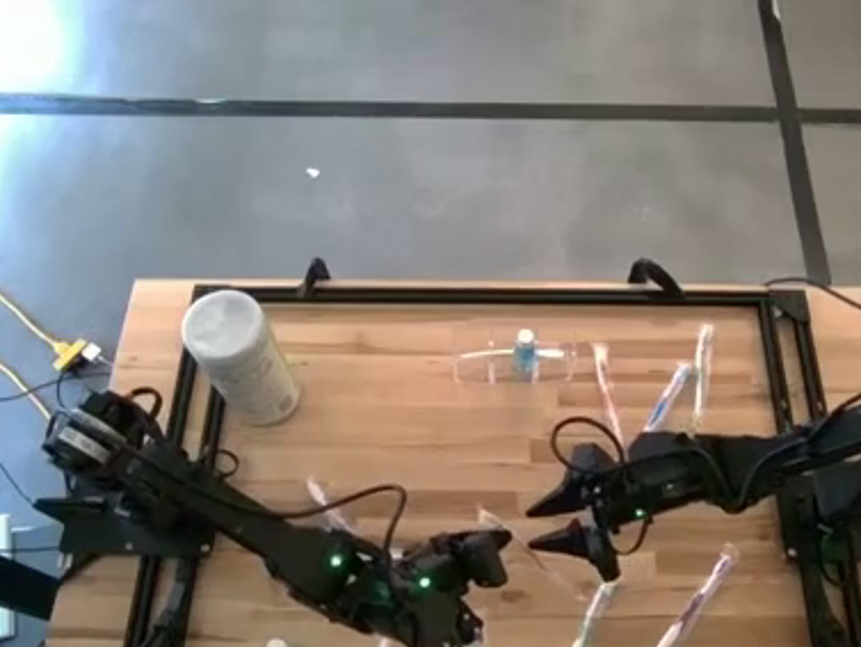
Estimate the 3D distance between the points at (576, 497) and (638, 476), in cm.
9.4
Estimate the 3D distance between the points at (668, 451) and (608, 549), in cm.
12.5
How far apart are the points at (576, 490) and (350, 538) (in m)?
0.308
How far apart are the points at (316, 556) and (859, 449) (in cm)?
54.8
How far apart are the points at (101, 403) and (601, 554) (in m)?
0.521
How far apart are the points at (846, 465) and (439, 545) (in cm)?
51.5
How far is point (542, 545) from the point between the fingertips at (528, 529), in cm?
3.4
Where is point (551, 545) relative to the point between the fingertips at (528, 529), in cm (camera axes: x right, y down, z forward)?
2.5, 1.4, -3.2
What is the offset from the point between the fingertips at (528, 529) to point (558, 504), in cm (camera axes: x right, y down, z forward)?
3.8, -2.9, 1.4
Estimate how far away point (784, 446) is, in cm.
77.4
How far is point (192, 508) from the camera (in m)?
0.657
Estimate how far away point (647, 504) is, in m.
0.833
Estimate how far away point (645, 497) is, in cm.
83.1
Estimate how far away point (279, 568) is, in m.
0.684
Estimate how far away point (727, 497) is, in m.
0.793
